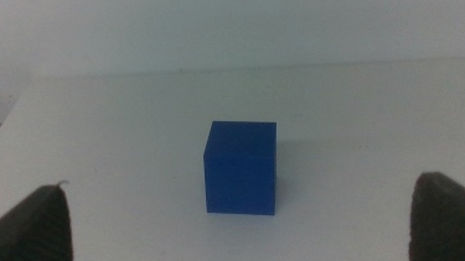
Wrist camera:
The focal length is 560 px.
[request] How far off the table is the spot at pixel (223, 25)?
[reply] 2.1 inches
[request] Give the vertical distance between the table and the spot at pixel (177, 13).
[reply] 2.8 inches
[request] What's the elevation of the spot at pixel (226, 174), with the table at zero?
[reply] 1.4 inches
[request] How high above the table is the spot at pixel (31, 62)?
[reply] 0.7 inches
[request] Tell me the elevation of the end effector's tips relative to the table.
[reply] 7.6 inches
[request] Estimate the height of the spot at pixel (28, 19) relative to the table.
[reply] 2.8 inches
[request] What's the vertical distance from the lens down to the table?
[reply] 10.8 inches
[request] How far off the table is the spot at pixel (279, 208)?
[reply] 0.0 inches
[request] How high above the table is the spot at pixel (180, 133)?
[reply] 0.0 inches
